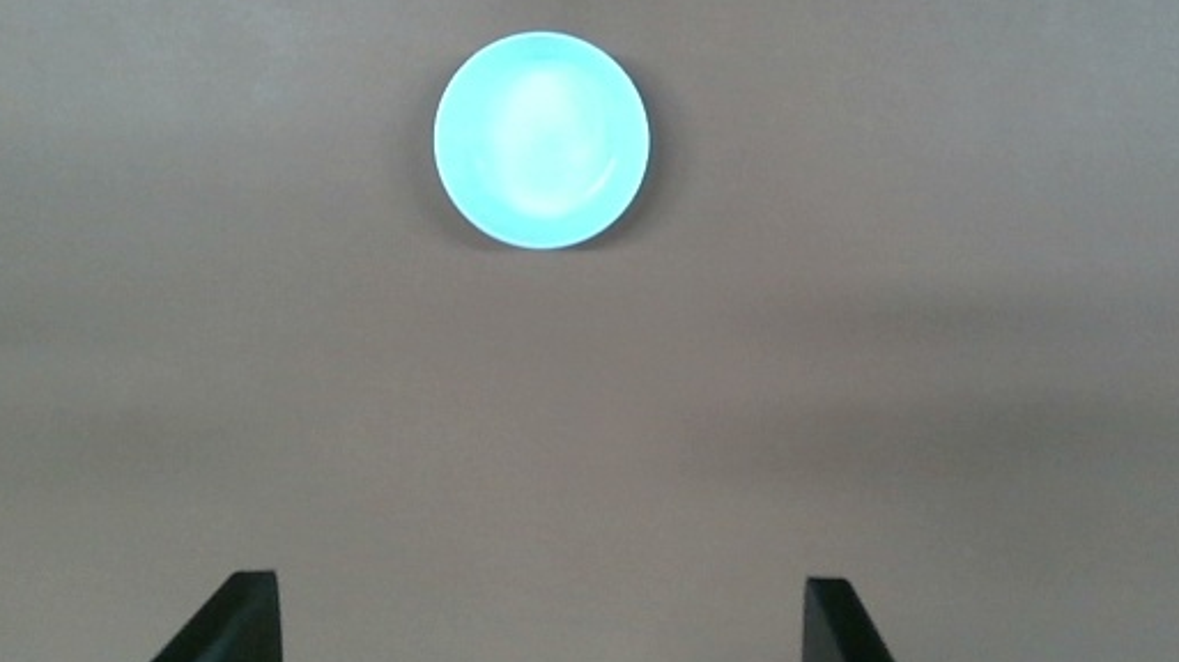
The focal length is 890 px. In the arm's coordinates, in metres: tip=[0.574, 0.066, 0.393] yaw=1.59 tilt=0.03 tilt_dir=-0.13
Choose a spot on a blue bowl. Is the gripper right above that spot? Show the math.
Blue bowl: pixel (541, 141)
Spot straight below the gripper: (589, 277)
Offset right in the picture ≈ -0.027 m
Offset up in the picture ≈ 0.085 m
Picture right, in the arm's axes = (cos(yaw), sin(yaw)) = (cos(1.59), sin(1.59)) = (-0.019, 1.000)
Picture up, in the arm's axes = (-sin(yaw), cos(yaw)) = (-1.000, -0.019)
Move = offset right × picture right + offset up × picture up = -0.027 × (-0.019, 1.000) + 0.085 × (-1.000, -0.019) = (-0.084, -0.029) m
Target = tip + move = (0.574, 0.066) + (-0.084, -0.029) = (0.490, 0.037) m
Length of the move = √((-0.084)² + (-0.029)²) = 0.089 m
Lined up (within 0.02 m)? 0.089 ≥ 0.02, so no
